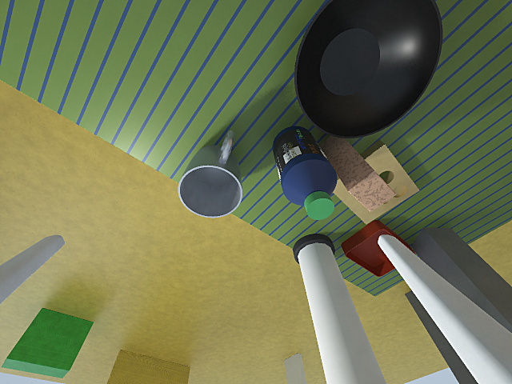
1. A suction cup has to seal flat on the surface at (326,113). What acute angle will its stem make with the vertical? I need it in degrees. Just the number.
46
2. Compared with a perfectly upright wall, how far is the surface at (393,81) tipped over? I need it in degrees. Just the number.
48
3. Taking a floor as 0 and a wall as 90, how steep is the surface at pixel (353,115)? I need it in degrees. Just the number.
45
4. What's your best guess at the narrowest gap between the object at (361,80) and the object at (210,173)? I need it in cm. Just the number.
9.4
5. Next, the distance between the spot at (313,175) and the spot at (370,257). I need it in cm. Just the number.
39.5
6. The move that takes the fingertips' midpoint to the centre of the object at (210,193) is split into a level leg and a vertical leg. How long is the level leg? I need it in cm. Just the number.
14.4
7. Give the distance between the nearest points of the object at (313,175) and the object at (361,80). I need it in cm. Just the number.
1.8
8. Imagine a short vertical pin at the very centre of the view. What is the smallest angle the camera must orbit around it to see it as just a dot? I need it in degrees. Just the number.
35
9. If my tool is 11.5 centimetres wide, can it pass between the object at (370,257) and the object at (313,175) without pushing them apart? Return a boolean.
True
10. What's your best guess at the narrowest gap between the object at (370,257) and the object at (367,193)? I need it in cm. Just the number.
17.1
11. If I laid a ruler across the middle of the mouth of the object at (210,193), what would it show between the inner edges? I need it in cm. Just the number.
8.6
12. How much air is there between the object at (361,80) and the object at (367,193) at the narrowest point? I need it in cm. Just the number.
0.8
